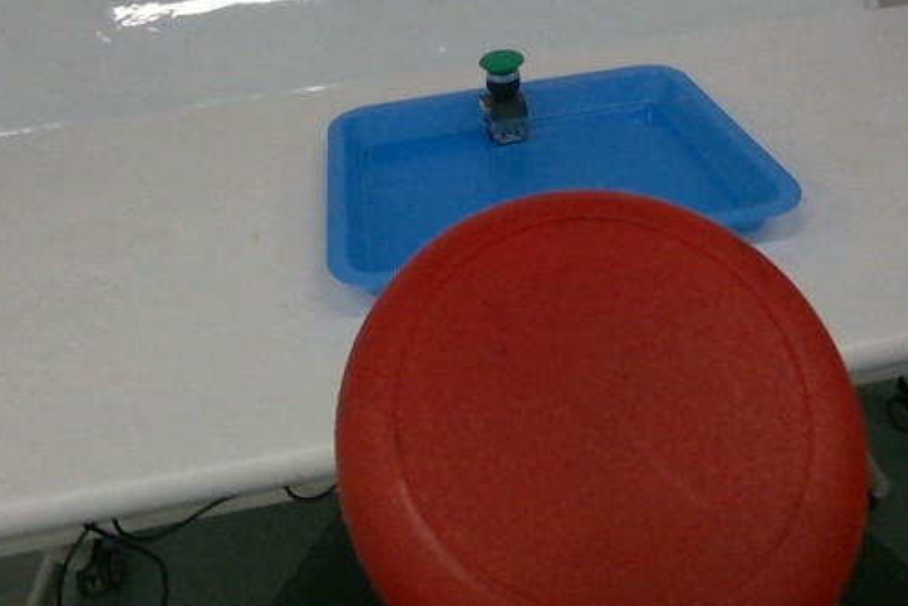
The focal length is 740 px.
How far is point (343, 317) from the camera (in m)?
0.485
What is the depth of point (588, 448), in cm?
7.0
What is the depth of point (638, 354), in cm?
7.3
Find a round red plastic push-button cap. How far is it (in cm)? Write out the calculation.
Pixel: (601, 419)
Edges: (339, 411), (859, 411)
Size in the image = 859 − 339 = 520 px
Actual size ≈ 5.1 cm
Distance = focal length × actual size / size in the image = 740 × 5.1 / 520 = 7.3 cm
